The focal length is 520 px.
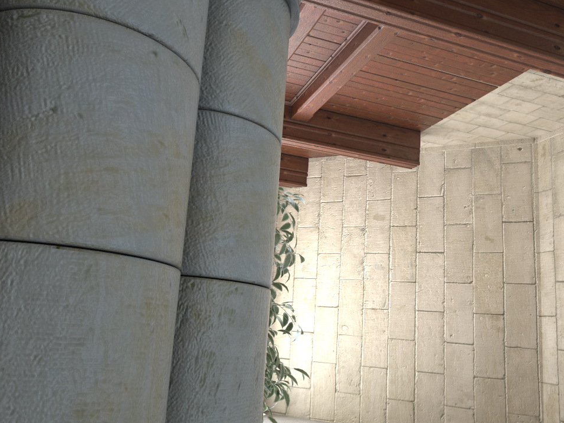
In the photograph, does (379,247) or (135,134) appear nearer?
(135,134)

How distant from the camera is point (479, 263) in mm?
5776

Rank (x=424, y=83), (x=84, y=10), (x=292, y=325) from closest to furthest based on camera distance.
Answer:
(x=84, y=10)
(x=292, y=325)
(x=424, y=83)

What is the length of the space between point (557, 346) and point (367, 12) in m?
3.92

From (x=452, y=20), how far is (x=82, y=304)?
3.36m

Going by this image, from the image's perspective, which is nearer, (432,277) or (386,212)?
(432,277)

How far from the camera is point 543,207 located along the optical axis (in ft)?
18.4

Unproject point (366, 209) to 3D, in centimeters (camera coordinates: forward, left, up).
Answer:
(650, -105, 2)

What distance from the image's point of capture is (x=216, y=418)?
2.13ft

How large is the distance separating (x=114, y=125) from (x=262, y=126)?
29 centimetres

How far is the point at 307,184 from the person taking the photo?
6.94m

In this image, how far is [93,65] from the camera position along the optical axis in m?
0.52

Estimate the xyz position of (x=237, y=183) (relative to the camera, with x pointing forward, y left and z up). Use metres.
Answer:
(0.72, 0.06, 0.04)

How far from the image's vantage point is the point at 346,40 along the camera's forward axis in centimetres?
422

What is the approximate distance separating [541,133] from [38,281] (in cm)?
618

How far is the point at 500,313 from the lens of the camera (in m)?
5.56

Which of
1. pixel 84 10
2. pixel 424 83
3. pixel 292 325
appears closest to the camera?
pixel 84 10

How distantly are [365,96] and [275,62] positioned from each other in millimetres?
4522

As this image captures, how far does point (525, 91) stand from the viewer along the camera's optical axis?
485cm

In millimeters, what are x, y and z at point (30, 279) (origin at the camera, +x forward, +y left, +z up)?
(460, 224, -61)

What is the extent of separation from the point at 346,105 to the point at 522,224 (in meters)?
2.35

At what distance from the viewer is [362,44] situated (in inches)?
156

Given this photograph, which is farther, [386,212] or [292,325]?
[386,212]
